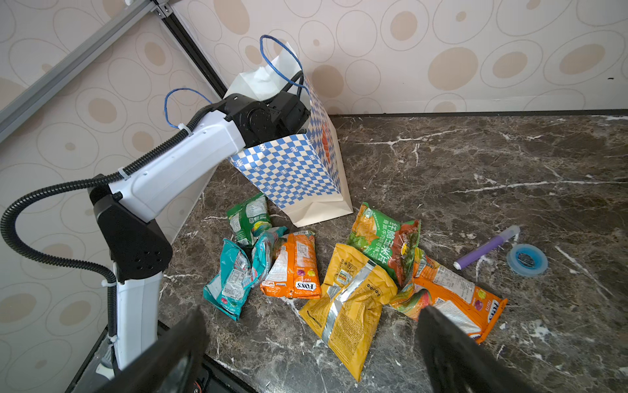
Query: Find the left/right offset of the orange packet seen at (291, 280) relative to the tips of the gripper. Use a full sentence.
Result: The TCP must translate sideways to align with the orange packet seen at (291, 280), by 4.8 centimeters to the left.
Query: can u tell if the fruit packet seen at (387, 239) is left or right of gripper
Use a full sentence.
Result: To line up with the fruit packet seen at (387, 239), the gripper must shift right.
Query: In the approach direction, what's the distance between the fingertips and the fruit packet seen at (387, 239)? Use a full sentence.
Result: The along-axis distance from the fingertips to the fruit packet seen at (387, 239) works out to 30.5 centimeters.
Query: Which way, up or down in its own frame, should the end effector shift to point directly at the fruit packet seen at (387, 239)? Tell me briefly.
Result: Shift down.
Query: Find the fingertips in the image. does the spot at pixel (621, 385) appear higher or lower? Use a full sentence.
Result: The spot at pixel (621, 385) is lower in the image.
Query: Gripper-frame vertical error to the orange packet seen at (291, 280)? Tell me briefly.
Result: You'd move 27.1 centimeters down.
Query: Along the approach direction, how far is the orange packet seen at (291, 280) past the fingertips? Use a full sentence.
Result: Only counting the approach direction, the orange packet seen at (291, 280) is forward of the fingertip plane by 27.9 centimeters.
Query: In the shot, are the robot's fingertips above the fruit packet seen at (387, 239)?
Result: No.
